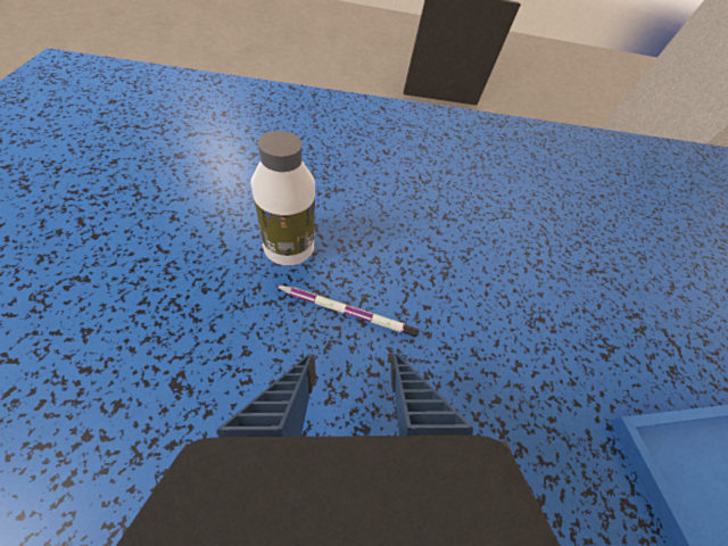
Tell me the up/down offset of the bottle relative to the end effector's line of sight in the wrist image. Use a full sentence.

Relative to where the jaws point in the wrist view, the bottle is 9.4 cm up.

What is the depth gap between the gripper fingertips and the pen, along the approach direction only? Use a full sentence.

Along the gripper's pointing direction, the pen lies ahead of the fingertips by 8.2 cm.

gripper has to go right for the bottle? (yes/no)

No.

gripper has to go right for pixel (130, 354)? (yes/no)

No.

